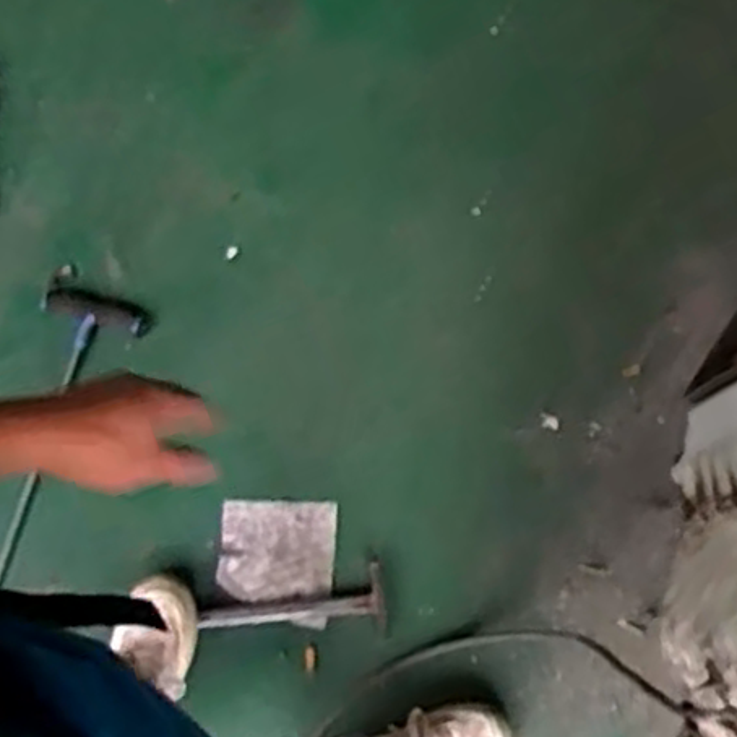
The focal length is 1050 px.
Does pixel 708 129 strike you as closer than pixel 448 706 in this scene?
No

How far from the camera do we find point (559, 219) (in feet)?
5.020

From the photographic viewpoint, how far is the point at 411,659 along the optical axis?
1.392 metres

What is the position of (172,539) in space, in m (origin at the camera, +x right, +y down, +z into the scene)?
(-0.264, 0.230, 1.446)

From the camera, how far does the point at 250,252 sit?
1.553 metres

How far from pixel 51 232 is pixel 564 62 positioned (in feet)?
2.724

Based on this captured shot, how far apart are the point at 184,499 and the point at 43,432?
2.864 ft

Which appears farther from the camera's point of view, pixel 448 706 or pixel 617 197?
pixel 617 197

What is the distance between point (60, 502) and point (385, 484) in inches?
17.14

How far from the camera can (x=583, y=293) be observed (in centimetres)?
151.1

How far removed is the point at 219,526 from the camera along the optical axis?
4.775ft

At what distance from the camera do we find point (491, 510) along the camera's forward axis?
144.6 cm

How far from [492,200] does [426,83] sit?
22.2cm

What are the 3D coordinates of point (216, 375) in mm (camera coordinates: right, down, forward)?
(-215, 10, 1498)

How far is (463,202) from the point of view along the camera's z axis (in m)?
1.543

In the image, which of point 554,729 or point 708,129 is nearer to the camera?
point 554,729

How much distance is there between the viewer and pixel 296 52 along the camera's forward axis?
5.321 feet

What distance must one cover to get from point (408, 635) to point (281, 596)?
0.175 metres

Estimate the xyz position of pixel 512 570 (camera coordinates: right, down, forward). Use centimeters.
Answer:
(19.1, 26.7, 142.4)

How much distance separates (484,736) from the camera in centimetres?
132.8

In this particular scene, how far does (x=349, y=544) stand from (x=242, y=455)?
7.44 inches
